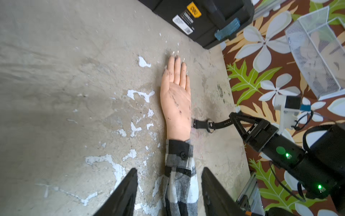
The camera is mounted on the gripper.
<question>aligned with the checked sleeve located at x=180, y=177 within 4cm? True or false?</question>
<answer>False.</answer>
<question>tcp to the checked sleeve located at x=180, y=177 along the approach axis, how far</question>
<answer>About 59mm.</answer>
